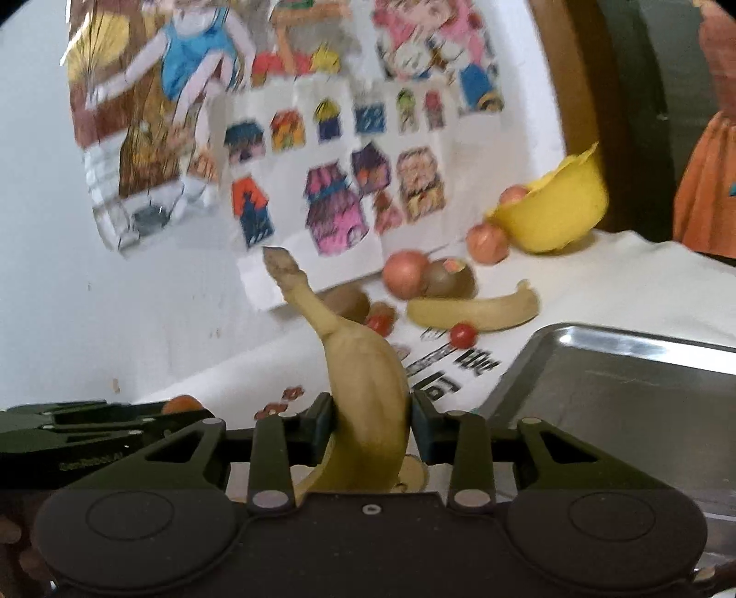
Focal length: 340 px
Q1. Give me the depth of the steel tray at [612, 368]. Reply in plain English.
A1. In camera coordinates, the steel tray at [612, 368] has a depth of 233 millimetres.

Q2. Which one is deeper in the image, the banana at [368, 391] or the point at [523, 168]? Reply in plain English.
A2. Seen from the camera, of the point at [523, 168] and the banana at [368, 391] the further one is the point at [523, 168].

Q3. Which is the more faraway one, the point at [300, 115] or the point at [576, 404]? Reply in plain English.
A3. Between the point at [300, 115] and the point at [576, 404], the more distant from the lens is the point at [300, 115].

Q4. how far the steel tray at [612, 368] from the banana at [368, 391]
Reply in plain English.
A4. In the real scene, the steel tray at [612, 368] and the banana at [368, 391] are separated by 231 millimetres, point to point.

Q5. What's the spatial distance between the point at [300, 115] and the point at [478, 336]? Reply in plain English.
A5. Straight-line distance, the point at [300, 115] to the point at [478, 336]: 317 millimetres.

